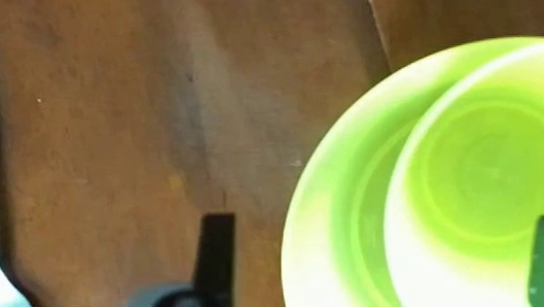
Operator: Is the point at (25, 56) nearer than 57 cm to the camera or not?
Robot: Yes
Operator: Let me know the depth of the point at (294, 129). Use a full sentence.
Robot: The point at (294, 129) has a depth from the camera of 25 cm.
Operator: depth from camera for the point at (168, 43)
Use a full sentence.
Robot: Measured from the camera, the point at (168, 43) is 25 cm away.
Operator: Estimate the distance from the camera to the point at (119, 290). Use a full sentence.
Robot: The camera sees the point at (119, 290) at a depth of 26 cm.
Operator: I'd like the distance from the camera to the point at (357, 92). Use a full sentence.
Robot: The depth at the point at (357, 92) is 24 cm.
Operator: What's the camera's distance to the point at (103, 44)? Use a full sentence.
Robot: The camera is separated from the point at (103, 44) by 25 cm.
